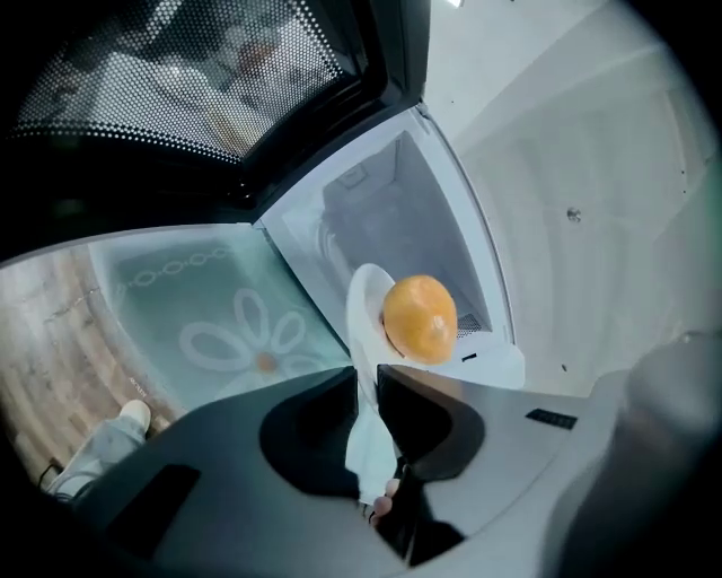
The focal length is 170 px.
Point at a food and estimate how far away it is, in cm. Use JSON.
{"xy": [420, 309], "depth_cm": 12.1}
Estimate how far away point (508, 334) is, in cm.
20.0
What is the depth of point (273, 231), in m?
0.20
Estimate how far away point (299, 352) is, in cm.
19.1
